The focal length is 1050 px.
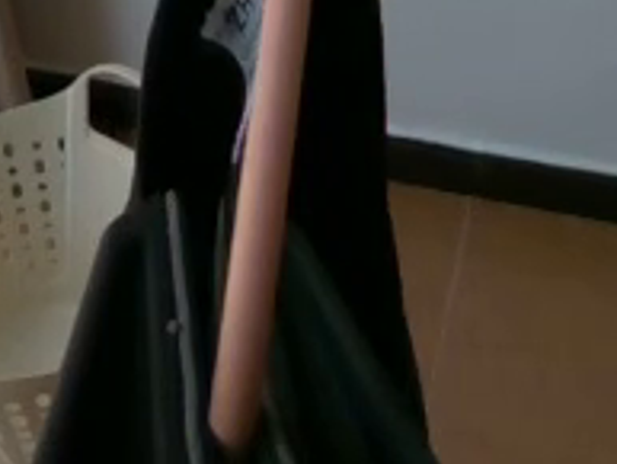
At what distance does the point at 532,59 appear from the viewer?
1.448 meters

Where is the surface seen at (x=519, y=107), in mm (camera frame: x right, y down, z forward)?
(280, -169, 1506)

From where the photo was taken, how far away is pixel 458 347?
1.463 meters

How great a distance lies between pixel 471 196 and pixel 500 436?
422mm

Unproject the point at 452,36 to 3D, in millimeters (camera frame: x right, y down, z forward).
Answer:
(183, -257, 1449)

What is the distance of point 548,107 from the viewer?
1497mm

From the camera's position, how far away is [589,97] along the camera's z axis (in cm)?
147.6

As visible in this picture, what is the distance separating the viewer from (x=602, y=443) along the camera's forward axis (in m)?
1.366

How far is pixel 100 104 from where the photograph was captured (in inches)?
55.12

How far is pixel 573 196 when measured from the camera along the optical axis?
1589 millimetres

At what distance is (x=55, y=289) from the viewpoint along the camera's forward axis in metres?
1.430

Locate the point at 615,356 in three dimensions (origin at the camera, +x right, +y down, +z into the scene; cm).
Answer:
(39.6, 16.7, 145.8)

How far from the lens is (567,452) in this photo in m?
1.354
